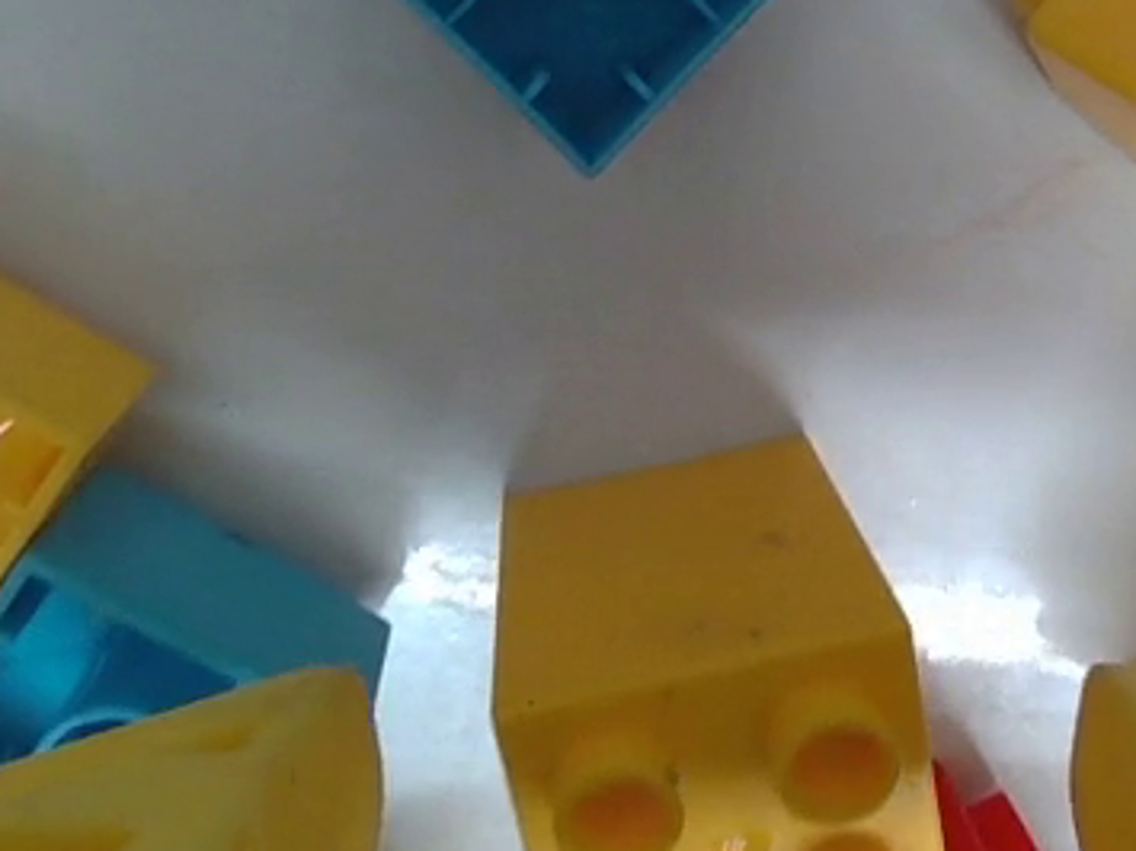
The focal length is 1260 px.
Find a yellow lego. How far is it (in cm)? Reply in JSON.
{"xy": [702, 727], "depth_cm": 9.1}
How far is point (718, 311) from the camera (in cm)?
12.5
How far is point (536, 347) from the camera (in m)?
0.123
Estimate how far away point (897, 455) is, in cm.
13.1
